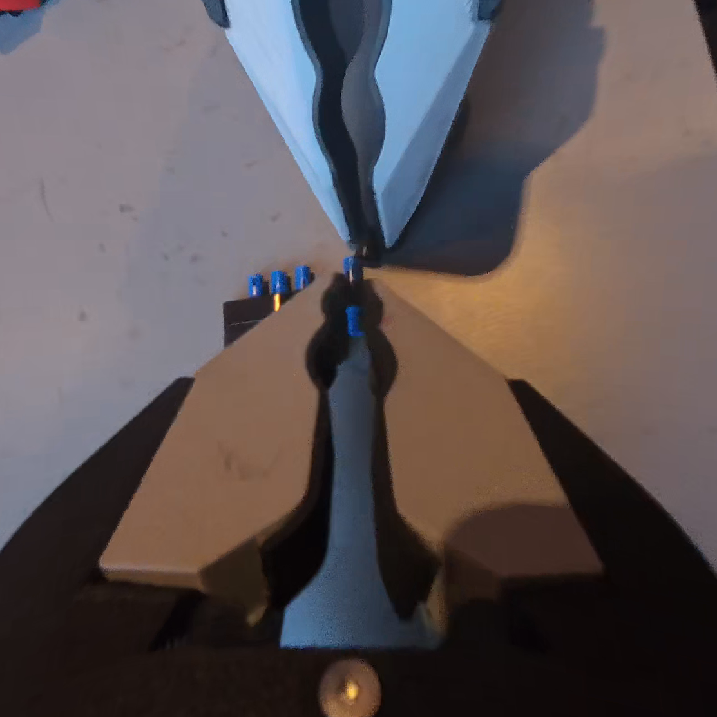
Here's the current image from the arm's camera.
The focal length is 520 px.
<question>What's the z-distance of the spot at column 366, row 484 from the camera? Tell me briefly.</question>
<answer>Maybe 15.2 cm.</answer>
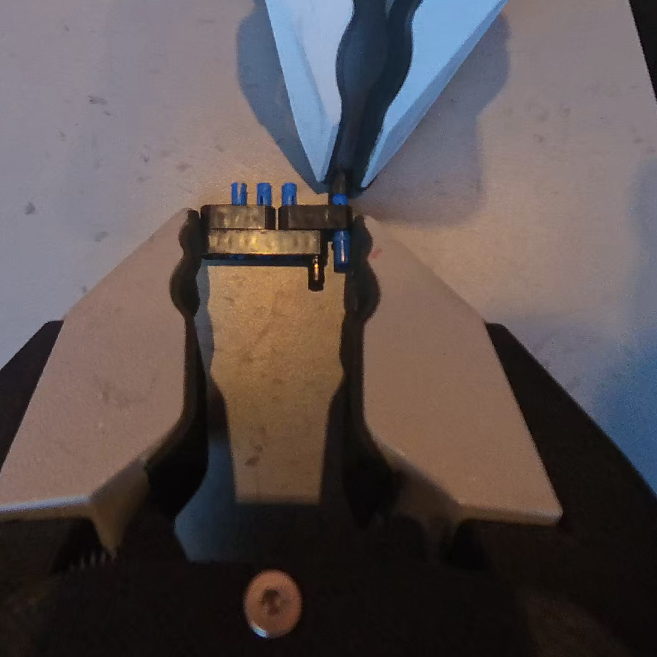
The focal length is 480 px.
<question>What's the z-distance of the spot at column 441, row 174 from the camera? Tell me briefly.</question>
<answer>Maybe 15.9 cm.</answer>
